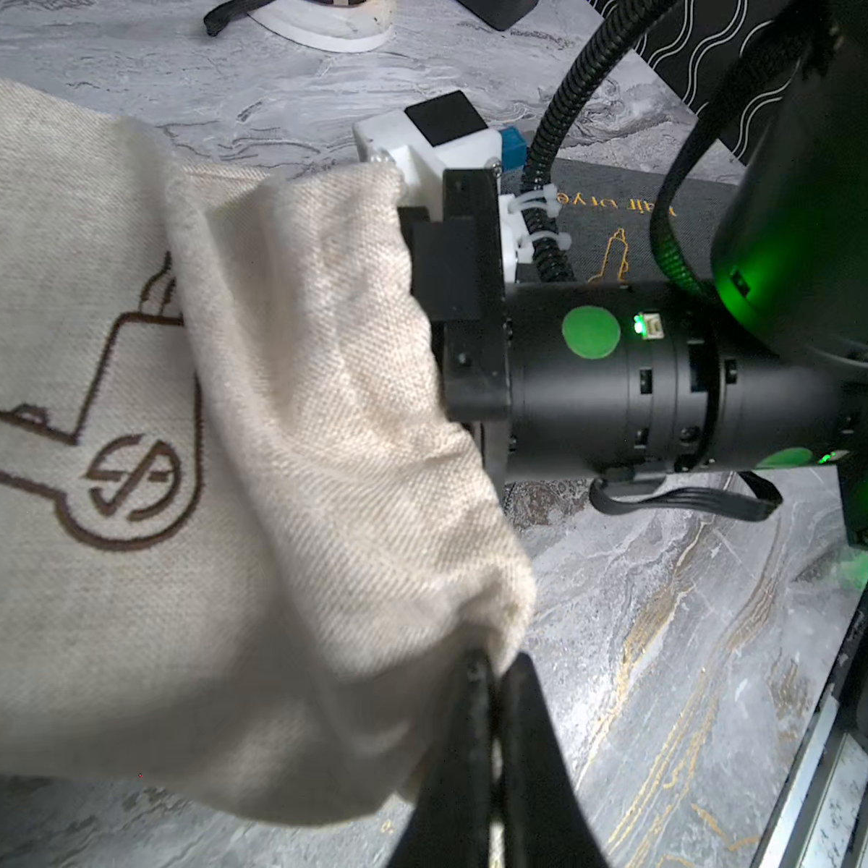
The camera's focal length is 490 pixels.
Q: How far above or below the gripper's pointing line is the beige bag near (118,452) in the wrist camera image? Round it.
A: In gripper coordinates, the vertical delta from the gripper's pointing axis to the beige bag near (118,452) is 3 centimeters up.
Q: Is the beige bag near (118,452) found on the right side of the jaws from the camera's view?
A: No
